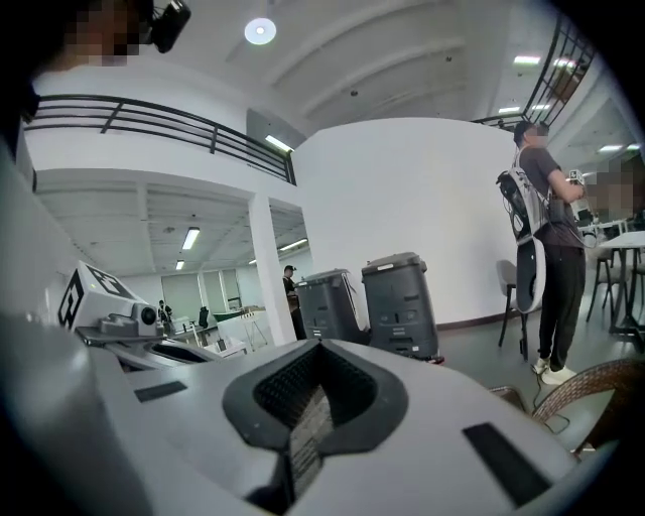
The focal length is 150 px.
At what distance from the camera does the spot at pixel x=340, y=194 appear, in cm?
214.7 cm
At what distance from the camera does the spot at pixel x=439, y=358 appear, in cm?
98.3 cm
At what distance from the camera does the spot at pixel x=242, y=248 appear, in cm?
445.9 cm
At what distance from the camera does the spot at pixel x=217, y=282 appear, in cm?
541.5 cm
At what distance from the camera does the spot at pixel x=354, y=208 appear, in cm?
206.0 cm
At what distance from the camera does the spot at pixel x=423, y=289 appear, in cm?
108.1 cm
